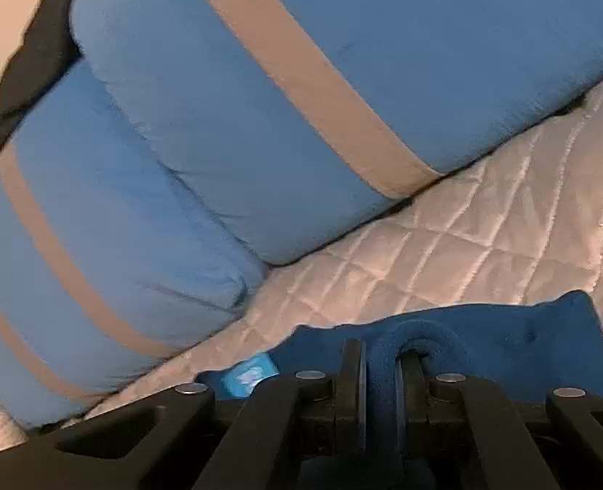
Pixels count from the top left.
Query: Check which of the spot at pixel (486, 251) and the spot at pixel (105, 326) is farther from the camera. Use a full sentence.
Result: Comparing the spot at pixel (486, 251) with the spot at pixel (105, 326), the object at greater depth is the spot at pixel (105, 326).
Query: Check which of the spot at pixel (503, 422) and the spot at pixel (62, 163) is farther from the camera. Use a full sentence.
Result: Comparing the spot at pixel (503, 422) with the spot at pixel (62, 163), the object at greater depth is the spot at pixel (62, 163).
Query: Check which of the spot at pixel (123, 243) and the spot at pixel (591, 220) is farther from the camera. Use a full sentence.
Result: Comparing the spot at pixel (123, 243) with the spot at pixel (591, 220), the object at greater depth is the spot at pixel (123, 243).
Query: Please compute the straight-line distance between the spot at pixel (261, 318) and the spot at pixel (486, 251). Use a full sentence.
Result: A string stretched from the spot at pixel (261, 318) to the spot at pixel (486, 251) would measure 239 millimeters.
